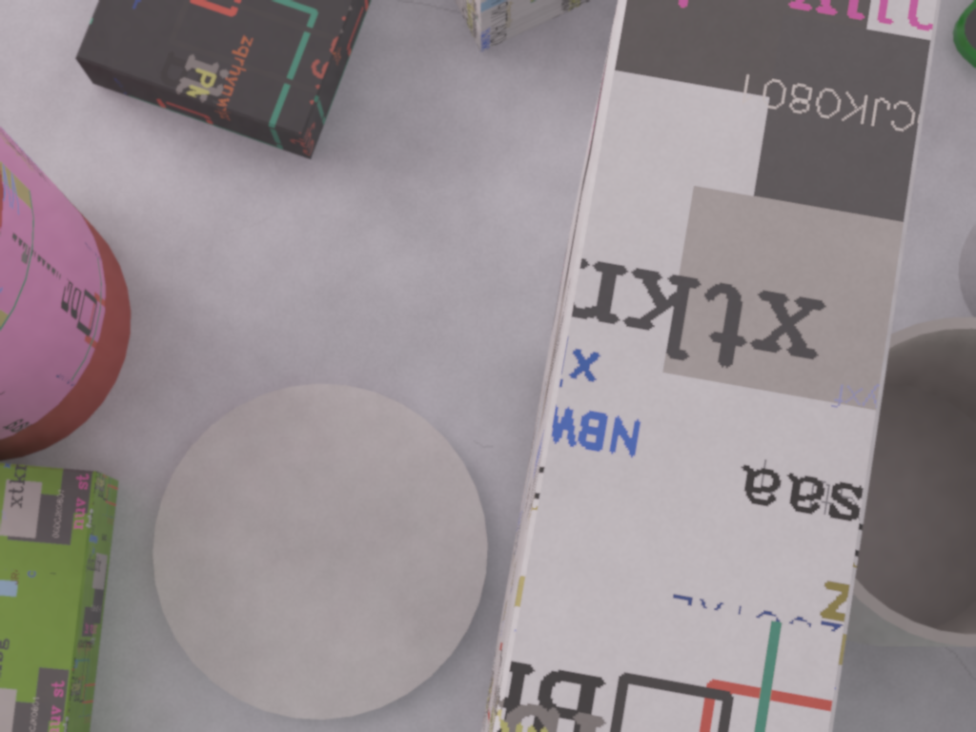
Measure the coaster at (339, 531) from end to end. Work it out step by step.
Physical span ≈ 10.2 cm
Endpoints: (201, 670), (438, 433)
Apparent span = sqrt((438 - 201)^2 + (670 - 433)^2) = 335 px
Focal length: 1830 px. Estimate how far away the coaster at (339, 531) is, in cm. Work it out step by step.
Depth = focal length * physical span / apparent span = 1830 * 10.2 / 335 = 55.7 cm
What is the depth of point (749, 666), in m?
0.29
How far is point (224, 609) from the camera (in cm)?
55.9
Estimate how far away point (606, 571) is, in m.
0.30
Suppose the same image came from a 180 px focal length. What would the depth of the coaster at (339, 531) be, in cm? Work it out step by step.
Depth = focal length * physical span / apparent span = 180 * 10.2 / 335 = 5.5 cm
